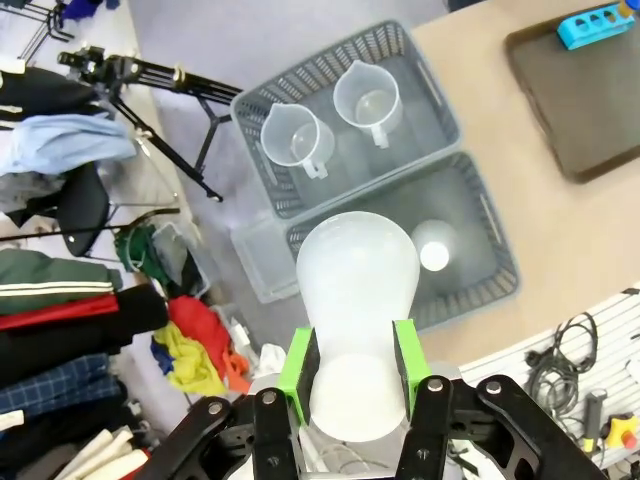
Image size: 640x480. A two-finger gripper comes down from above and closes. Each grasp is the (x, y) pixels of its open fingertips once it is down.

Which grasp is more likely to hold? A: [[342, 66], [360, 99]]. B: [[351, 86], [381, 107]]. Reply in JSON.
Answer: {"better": "A", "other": "finger_hits_object"}

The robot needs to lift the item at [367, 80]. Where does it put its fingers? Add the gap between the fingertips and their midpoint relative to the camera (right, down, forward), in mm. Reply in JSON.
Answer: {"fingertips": [[334, 120], [359, 112]], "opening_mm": 41, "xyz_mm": [38, -199, 536]}

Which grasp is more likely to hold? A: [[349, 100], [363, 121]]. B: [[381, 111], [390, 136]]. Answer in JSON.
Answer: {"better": "B", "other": "misses"}

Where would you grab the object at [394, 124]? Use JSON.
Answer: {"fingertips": [[358, 118], [405, 130]]}

